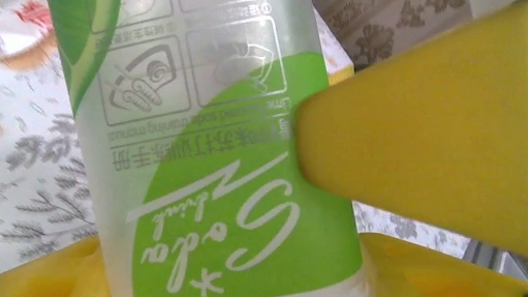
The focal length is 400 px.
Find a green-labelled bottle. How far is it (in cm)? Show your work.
Location: (205, 117)
Edge pixels: (78, 127), (327, 80)
Size in the image = √((327 − 78)² + (127 − 80)²) = 253 px
True size ≈ 4.6 cm
Distance = focal length × true size / size in the image = 400 × 4.6 / 253 = 7.3 cm
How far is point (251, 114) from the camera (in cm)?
6.7
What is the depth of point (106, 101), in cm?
6.9
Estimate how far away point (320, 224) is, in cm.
6.7
